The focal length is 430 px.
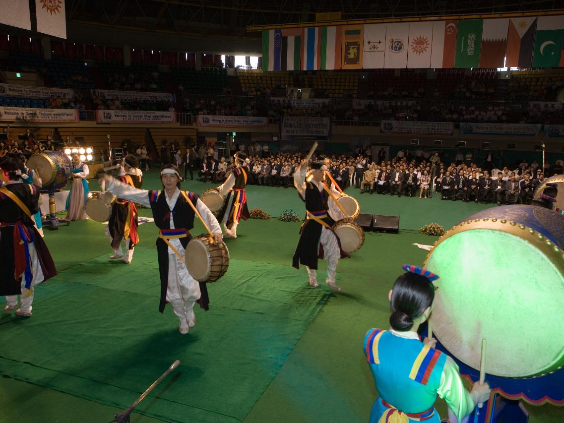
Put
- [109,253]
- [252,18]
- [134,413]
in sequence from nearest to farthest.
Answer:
[134,413], [109,253], [252,18]

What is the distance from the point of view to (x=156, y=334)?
17.1 feet

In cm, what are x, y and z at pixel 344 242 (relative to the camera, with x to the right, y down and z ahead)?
(95, 46, 643)

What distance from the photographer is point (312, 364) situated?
4.62 metres

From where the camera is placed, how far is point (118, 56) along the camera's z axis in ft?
89.3

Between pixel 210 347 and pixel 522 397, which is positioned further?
pixel 210 347

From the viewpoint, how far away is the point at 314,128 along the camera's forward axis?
23830mm

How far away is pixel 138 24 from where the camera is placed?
2627cm

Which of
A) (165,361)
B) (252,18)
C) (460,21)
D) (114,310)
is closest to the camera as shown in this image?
(165,361)

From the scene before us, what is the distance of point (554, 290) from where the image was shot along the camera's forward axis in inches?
86.4

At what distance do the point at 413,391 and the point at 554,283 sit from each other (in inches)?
36.4

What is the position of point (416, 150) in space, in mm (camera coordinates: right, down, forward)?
(7360, -3339, 23182)

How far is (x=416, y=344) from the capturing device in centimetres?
212

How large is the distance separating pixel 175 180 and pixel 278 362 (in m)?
2.32

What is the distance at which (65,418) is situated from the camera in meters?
3.72

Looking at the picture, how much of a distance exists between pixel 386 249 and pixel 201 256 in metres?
5.45

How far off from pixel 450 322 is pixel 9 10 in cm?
1070

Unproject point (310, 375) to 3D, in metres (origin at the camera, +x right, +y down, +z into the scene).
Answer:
(0.30, 1.70, 4.41)

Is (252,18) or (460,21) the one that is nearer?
(460,21)

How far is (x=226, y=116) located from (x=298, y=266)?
18519 mm

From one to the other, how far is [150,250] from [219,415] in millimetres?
5452

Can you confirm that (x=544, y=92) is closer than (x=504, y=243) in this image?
No

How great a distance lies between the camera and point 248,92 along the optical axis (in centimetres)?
2815
